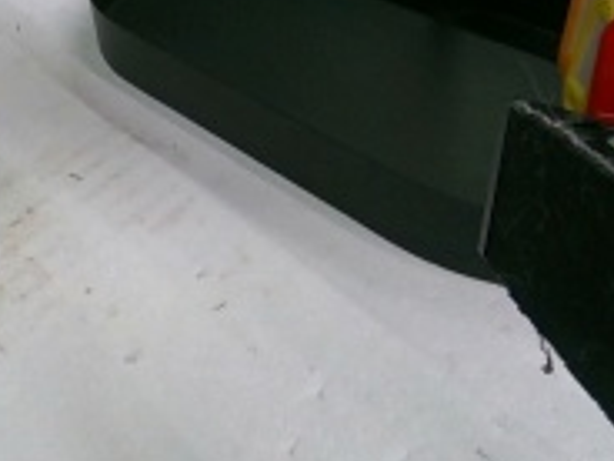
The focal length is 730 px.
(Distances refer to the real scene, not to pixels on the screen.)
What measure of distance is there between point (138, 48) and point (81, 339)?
13.5cm

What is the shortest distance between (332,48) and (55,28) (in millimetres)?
142

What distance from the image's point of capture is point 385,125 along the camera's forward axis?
298 mm

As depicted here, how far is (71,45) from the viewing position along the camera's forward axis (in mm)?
343

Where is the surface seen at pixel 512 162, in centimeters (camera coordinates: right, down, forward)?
(2.8, -1.0, 10.9)

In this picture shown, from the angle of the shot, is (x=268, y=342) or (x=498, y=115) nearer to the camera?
(x=268, y=342)

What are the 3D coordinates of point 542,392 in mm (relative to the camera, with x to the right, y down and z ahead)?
(63, 44, 215)

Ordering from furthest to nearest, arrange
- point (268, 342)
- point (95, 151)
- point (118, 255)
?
point (95, 151) → point (118, 255) → point (268, 342)

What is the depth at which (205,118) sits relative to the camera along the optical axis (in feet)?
0.947

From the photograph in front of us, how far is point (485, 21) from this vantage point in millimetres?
350

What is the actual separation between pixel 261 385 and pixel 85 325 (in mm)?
59

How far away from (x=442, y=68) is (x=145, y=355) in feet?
0.618

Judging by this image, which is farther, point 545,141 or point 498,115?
point 498,115

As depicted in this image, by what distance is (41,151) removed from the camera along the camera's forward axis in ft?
0.930

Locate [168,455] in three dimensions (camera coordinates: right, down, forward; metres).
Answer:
(-0.037, 0.060, 0.195)

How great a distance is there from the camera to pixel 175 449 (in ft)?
0.644

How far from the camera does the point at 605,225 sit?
9.0cm

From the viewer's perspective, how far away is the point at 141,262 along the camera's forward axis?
0.798 ft

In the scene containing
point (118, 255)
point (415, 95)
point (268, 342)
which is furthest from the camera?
point (415, 95)

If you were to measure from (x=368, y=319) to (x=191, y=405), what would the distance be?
0.060m

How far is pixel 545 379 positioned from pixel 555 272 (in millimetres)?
128

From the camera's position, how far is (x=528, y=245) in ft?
0.345

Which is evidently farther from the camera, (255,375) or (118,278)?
(118,278)
